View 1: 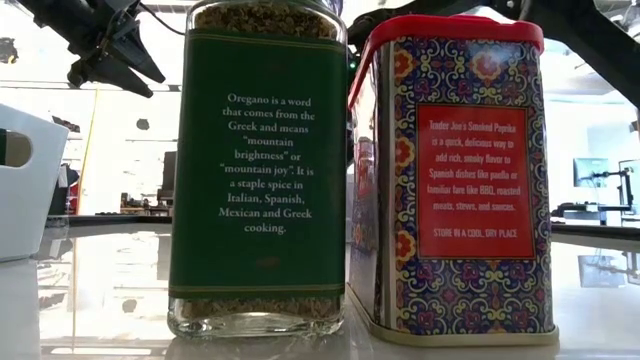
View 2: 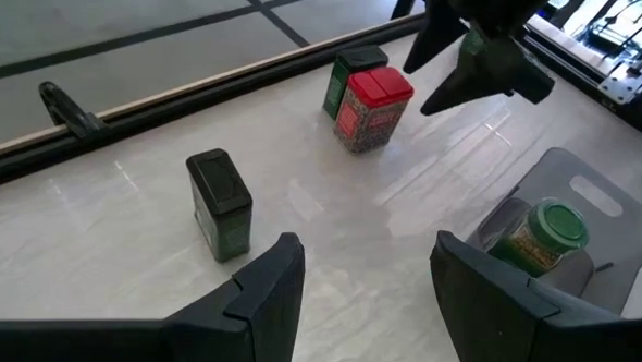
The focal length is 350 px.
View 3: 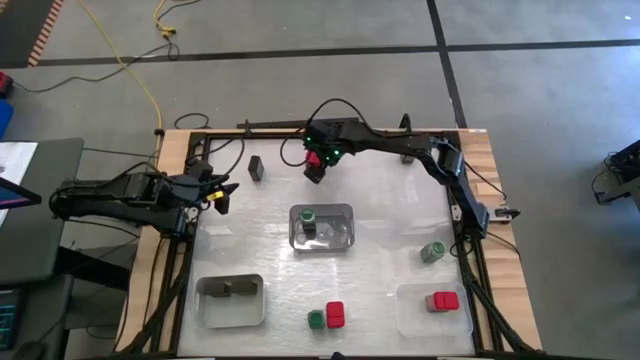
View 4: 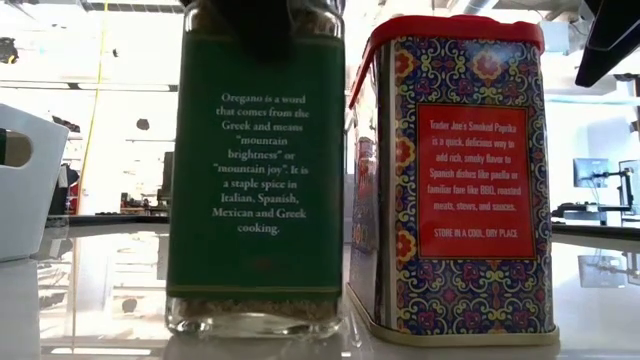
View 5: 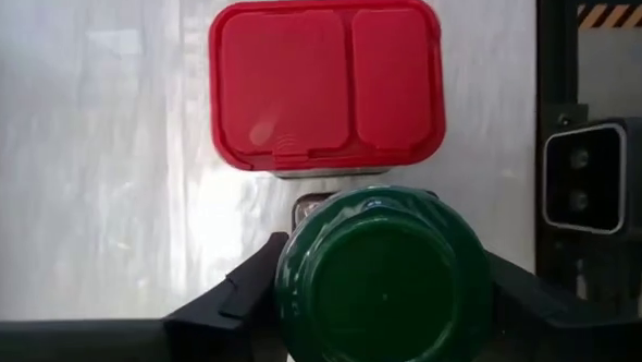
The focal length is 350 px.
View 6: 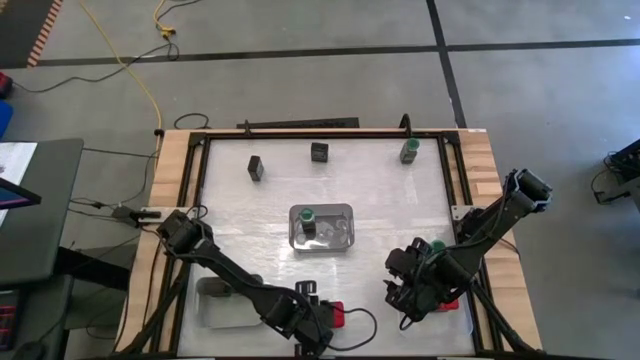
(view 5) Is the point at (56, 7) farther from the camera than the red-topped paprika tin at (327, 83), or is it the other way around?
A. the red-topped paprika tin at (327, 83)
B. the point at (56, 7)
B
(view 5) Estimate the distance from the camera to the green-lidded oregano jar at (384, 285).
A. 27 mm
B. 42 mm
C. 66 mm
C
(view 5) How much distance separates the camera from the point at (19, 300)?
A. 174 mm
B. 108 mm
A
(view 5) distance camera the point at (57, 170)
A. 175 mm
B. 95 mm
A
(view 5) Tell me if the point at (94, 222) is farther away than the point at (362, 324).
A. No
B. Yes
B
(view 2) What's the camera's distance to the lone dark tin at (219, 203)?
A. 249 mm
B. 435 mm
A
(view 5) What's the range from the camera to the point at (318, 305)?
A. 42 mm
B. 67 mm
B
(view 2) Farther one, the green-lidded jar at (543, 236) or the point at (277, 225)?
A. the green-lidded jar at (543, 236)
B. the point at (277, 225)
B
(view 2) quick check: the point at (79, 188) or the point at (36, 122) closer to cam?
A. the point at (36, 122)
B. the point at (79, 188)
B
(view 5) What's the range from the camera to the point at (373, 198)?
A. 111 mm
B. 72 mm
B
